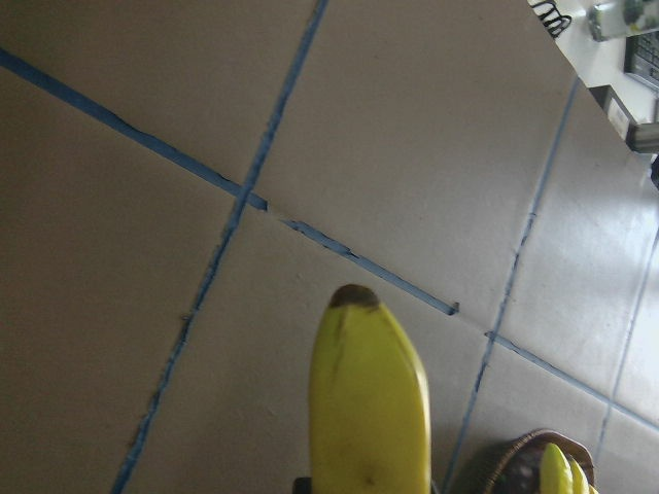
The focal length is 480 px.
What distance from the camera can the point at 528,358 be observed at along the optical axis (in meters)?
0.69

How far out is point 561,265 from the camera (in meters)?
0.72

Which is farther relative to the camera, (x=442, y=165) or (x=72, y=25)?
(x=442, y=165)

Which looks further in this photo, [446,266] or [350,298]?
[446,266]

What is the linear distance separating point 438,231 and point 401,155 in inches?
4.02

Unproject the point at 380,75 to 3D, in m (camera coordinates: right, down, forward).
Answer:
(0.050, -0.173, 0.477)

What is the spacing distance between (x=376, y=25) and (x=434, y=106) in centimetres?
10.9

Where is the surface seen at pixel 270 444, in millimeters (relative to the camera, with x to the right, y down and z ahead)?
(-55, 179, 441)

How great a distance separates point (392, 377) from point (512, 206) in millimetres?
548

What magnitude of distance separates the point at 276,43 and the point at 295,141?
0.270 feet

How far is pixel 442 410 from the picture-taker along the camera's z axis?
1.910 feet

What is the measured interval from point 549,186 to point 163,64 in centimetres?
54.4

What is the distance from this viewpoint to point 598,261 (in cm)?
78.8

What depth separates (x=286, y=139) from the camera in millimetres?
422

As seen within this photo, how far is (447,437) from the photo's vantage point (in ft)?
1.94

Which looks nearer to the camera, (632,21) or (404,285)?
(404,285)

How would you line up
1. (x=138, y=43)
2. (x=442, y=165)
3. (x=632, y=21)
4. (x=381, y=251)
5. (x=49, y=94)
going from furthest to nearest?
(x=632, y=21) → (x=442, y=165) → (x=381, y=251) → (x=138, y=43) → (x=49, y=94)

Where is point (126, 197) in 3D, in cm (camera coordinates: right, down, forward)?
(-14.8, -3.8, 34.8)

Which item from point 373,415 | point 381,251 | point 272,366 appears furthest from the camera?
point 381,251

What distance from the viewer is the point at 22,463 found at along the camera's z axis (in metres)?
0.33

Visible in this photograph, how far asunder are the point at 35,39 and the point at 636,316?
100.2cm

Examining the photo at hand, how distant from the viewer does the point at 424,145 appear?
52.3cm

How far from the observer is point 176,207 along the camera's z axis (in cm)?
37.1
